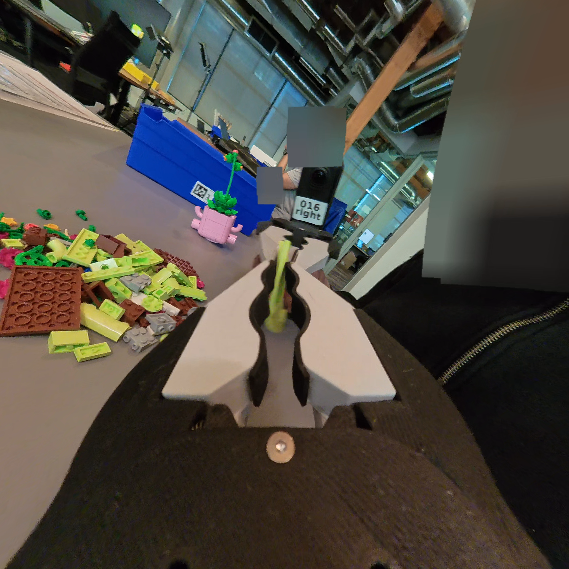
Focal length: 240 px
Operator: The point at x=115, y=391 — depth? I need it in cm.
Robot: 6.5 cm.
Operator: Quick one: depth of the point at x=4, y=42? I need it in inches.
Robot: About 55.7 in from the camera.
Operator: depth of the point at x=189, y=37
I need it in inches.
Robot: Close to 196.6 in.
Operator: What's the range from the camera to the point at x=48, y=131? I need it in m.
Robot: I'd estimate 0.339 m.
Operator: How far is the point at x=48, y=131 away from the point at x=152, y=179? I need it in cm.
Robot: Looks like 14.2 cm.
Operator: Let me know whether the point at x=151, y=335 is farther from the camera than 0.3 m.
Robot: No
